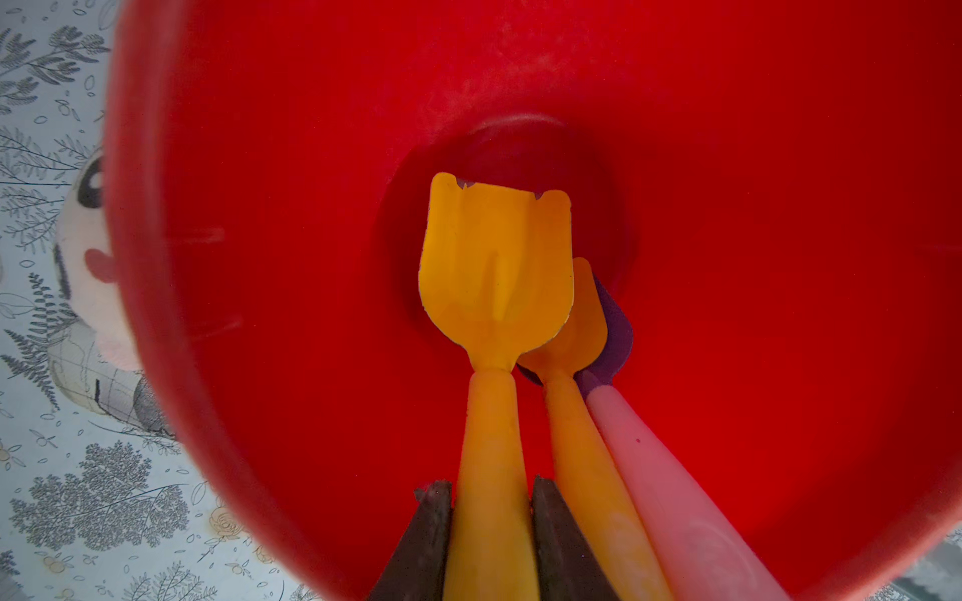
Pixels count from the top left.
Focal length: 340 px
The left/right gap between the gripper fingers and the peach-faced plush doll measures 160 mm to the left.
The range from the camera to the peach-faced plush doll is 135 mm.
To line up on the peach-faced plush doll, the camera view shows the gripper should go up.
